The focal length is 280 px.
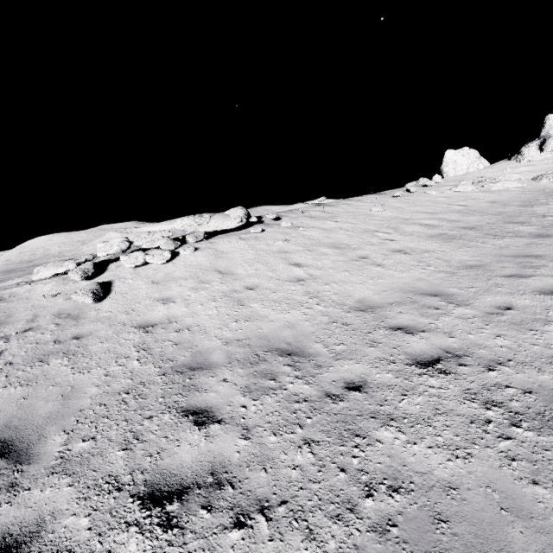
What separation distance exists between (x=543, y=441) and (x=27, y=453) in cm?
618

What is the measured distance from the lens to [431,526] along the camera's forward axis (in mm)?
2508

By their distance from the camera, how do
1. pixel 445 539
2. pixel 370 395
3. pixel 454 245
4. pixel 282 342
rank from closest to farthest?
pixel 445 539 → pixel 370 395 → pixel 282 342 → pixel 454 245

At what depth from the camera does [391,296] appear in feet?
23.1

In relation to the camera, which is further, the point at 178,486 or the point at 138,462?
the point at 138,462

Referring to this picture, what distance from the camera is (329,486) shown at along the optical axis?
9.58 feet

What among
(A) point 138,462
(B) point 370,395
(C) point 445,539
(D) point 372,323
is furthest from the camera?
(D) point 372,323

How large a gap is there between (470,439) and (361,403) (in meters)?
1.27

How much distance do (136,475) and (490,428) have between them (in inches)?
166

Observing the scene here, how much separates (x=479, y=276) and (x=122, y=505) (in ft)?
28.6

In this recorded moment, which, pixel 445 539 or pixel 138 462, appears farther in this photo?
pixel 138 462

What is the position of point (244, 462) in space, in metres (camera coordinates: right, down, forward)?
(-0.37, 2.17, 3.22)

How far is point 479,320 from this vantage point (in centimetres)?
559

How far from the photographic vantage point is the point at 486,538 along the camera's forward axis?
237 cm

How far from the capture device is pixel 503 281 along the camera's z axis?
7000 millimetres

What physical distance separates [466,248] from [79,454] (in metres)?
11.4

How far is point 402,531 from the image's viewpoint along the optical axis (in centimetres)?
250

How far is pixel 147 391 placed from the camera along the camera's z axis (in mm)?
4441

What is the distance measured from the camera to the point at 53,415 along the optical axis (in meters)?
4.07

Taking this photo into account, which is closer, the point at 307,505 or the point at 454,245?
the point at 307,505

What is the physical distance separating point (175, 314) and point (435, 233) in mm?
10164

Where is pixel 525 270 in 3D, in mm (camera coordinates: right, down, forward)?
(6674, -150, 7402)

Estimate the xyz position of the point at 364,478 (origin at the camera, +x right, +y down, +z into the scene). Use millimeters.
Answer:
(945, 2173, 2979)
